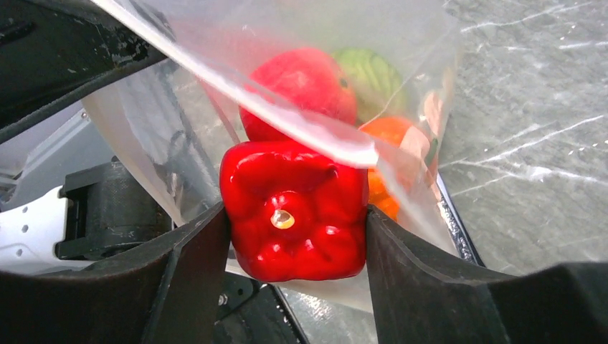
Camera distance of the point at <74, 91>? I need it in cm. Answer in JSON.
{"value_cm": 10.4}

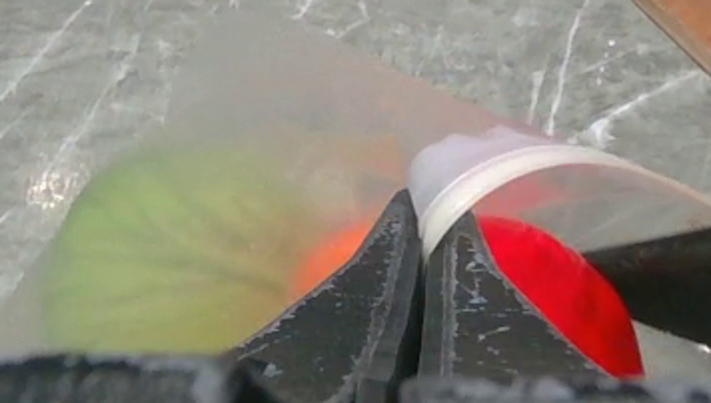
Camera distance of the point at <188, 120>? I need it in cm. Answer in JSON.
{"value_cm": 41.8}

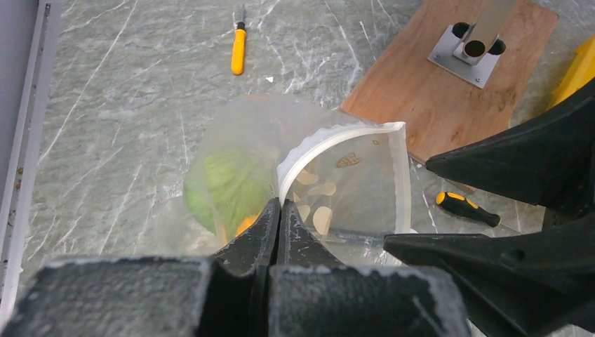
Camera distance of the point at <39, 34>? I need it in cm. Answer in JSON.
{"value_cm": 50.0}

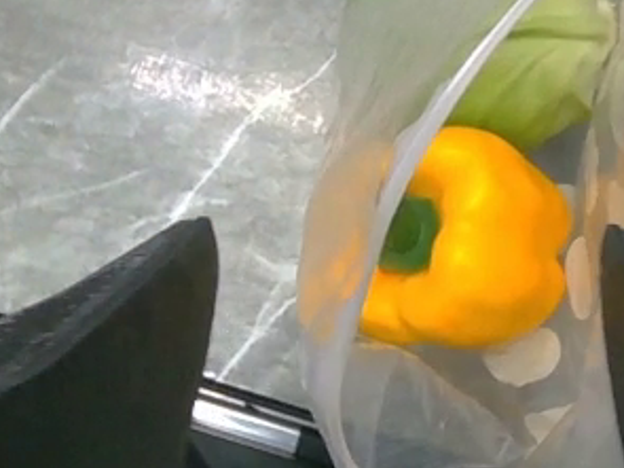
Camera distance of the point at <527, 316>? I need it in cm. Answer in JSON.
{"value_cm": 30.2}

